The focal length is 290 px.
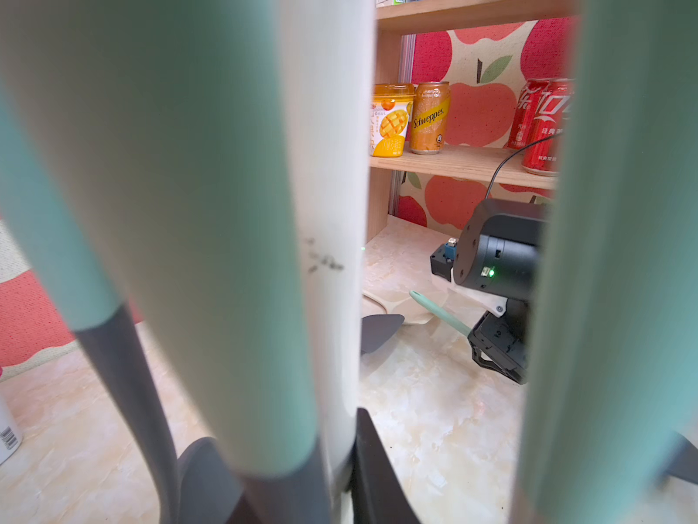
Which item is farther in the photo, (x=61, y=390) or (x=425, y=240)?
(x=425, y=240)

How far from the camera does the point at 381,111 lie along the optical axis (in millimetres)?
518

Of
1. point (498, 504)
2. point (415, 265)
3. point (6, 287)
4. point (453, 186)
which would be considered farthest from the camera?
point (453, 186)

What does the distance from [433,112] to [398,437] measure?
0.486 meters

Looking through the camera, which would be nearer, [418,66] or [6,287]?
[6,287]

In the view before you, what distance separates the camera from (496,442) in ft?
1.134

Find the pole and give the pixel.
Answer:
[326,228]

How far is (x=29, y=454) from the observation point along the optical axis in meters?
0.297

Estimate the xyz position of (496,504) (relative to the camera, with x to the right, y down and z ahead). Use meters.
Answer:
(0.139, 0.216, 0.297)

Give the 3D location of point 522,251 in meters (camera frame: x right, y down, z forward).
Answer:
(0.119, -0.007, 0.214)

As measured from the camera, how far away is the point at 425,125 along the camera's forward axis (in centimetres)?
54.7

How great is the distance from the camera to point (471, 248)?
23.0 cm

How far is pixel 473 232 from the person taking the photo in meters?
0.235

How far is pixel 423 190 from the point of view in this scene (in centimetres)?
86.6

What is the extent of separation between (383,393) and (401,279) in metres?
0.259

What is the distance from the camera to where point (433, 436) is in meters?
0.347

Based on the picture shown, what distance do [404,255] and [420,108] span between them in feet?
0.944
